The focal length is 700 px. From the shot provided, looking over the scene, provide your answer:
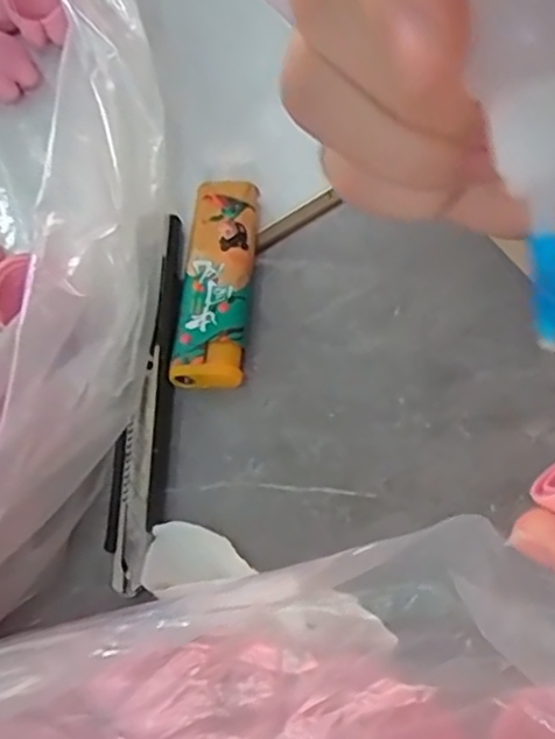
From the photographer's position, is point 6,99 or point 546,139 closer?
point 546,139

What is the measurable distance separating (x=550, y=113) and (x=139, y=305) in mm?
155

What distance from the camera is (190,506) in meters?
0.218

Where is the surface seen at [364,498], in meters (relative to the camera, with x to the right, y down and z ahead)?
(0.027, 0.040, 0.209)

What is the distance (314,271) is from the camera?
0.255 m

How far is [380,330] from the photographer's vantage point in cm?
23.7

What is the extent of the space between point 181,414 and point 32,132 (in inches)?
5.84

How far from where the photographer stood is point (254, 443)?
0.226 meters

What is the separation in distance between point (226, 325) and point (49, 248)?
0.057m

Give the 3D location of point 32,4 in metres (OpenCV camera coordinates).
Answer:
(-0.099, -0.151, 0.341)

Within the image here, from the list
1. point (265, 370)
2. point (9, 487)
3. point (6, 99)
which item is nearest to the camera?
point (9, 487)

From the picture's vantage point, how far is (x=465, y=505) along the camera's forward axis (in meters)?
0.200

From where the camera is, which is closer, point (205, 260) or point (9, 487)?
point (9, 487)

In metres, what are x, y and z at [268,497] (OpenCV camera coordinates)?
(-0.001, 0.041, 0.216)

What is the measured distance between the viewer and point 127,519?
0.215 meters

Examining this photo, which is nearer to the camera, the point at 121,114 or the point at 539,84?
the point at 539,84

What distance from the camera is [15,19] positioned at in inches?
13.16

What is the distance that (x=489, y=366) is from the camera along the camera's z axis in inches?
8.66

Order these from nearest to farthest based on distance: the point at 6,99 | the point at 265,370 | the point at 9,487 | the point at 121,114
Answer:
the point at 9,487
the point at 265,370
the point at 121,114
the point at 6,99

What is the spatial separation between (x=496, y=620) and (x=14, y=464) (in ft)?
0.434

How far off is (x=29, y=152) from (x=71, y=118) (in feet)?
0.154

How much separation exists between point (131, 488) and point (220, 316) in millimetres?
63

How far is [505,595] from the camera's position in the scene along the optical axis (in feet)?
0.532
